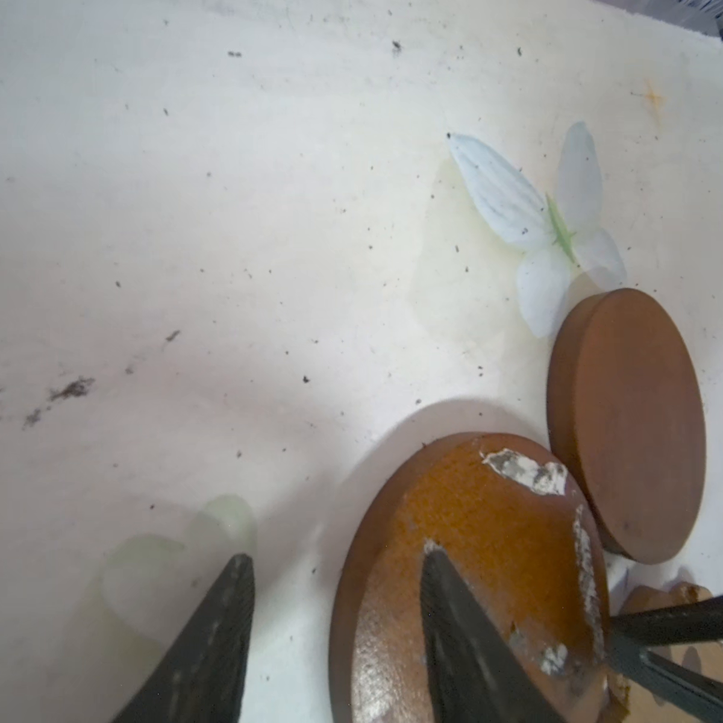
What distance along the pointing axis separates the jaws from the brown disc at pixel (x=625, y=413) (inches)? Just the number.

3.1

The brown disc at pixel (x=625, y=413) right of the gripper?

yes

